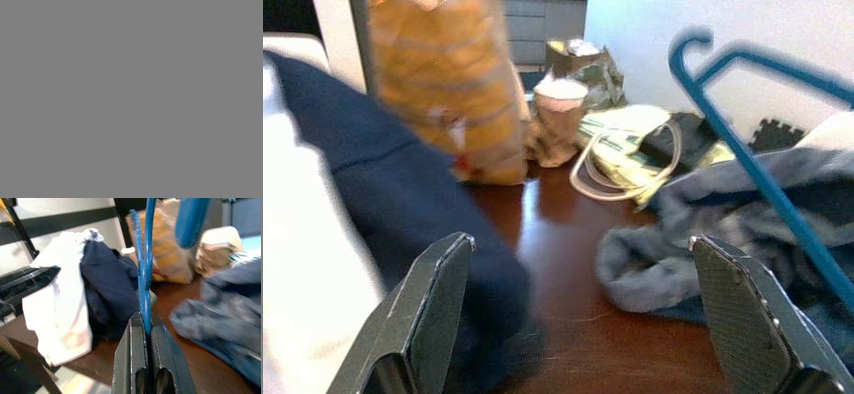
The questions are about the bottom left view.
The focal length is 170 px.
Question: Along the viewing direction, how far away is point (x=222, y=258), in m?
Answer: The depth is 0.533 metres.

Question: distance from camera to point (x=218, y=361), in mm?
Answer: 277 millimetres or so.

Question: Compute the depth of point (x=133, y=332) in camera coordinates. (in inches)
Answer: 3.2 inches or so.

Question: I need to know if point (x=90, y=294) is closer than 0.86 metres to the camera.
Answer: Yes

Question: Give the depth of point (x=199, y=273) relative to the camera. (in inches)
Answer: About 22.7 inches from the camera.

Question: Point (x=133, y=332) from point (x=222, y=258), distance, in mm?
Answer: That's roughly 554 millimetres.

